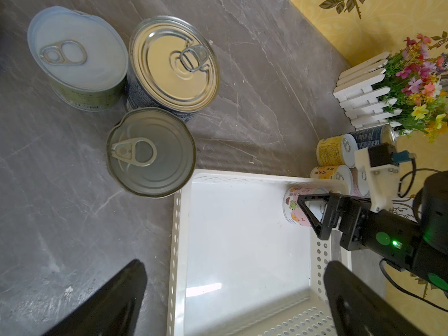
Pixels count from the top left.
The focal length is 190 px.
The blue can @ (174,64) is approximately 8.4 centimetres in width.
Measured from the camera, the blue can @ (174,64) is 18.0 centimetres away.
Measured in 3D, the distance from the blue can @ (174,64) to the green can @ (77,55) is 9.1 centimetres.
